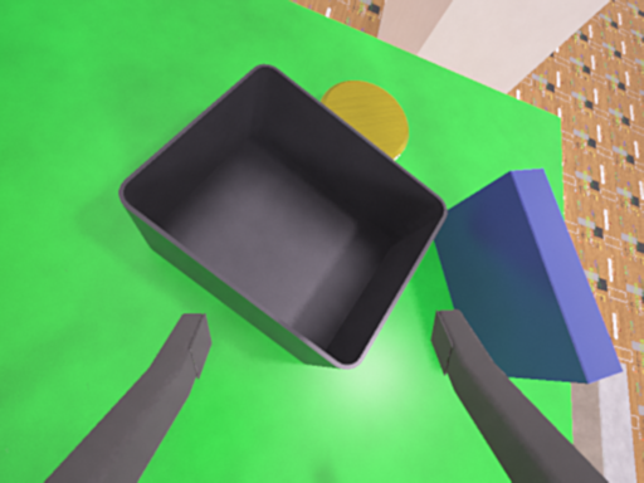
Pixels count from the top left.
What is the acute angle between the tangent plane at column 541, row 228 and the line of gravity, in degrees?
90°.
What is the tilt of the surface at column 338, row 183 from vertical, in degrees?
0°.
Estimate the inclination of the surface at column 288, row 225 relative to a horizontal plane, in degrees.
0°.
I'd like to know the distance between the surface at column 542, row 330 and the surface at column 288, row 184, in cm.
21.7 cm.
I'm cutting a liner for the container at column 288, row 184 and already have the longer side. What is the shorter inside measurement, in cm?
12.9 cm.
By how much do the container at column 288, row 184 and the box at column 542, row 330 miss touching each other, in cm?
4.3 cm.
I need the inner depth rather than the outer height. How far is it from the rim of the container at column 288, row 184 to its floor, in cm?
8.1 cm.
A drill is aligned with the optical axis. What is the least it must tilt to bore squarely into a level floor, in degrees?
23°.
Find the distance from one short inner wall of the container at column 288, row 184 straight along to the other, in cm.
15.8 cm.
